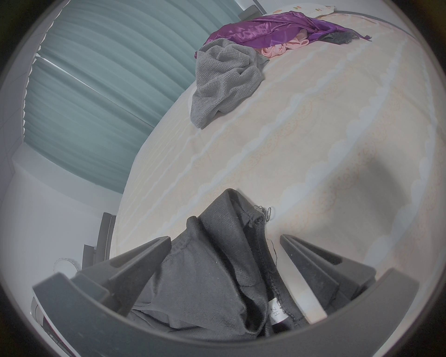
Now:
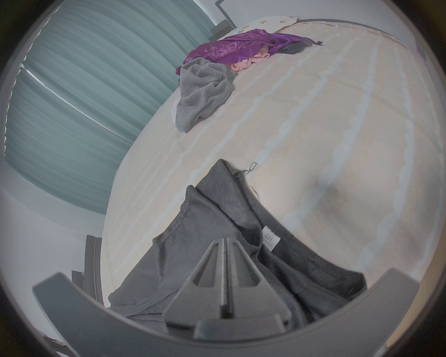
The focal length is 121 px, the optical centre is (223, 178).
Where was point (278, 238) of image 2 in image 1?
[285, 316]
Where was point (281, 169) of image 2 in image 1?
[321, 226]
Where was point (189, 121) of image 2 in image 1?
[205, 117]
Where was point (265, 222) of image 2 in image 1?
[276, 292]
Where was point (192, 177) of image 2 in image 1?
[200, 193]
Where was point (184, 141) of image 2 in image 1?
[198, 140]
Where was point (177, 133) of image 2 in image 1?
[193, 127]
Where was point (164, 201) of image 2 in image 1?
[168, 210]
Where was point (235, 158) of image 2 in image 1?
[256, 184]
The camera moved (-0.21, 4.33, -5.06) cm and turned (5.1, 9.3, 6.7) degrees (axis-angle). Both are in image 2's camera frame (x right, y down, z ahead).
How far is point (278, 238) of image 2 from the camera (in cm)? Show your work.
Match in image 1: (285, 316)
Lens distortion: too large to triangulate
Depth by eye ≈ 10.0 cm
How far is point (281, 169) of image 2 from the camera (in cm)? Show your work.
Match in image 1: (321, 226)
Lens distortion: too large to triangulate
Depth by eye ≈ 12.8 cm
